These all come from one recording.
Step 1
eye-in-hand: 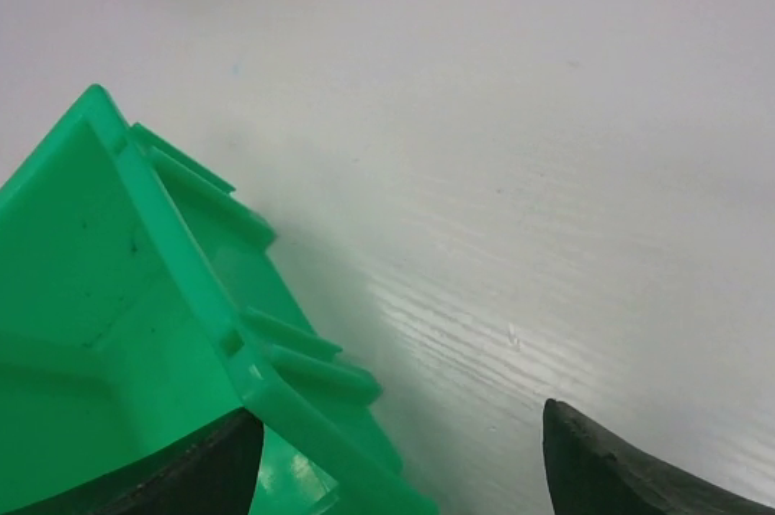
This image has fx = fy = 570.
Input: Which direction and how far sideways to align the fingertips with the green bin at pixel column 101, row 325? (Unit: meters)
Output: 0.139 metres left
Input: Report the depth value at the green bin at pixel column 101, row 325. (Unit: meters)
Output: roughly 0.257 metres
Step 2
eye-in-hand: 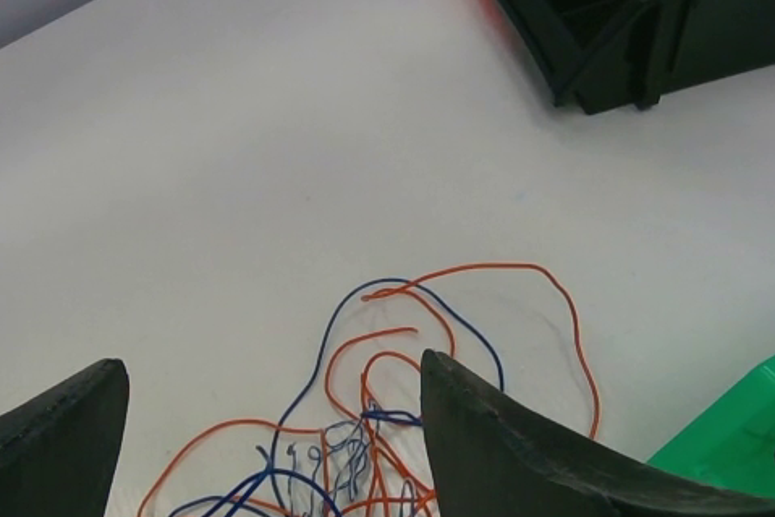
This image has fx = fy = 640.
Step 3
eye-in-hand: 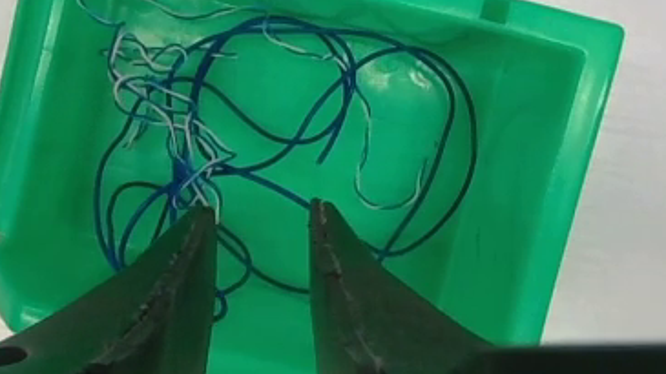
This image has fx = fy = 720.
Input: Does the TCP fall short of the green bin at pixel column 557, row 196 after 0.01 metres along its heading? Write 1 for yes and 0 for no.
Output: 1
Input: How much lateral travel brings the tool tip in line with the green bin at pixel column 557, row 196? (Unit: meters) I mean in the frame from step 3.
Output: 0.078 metres right
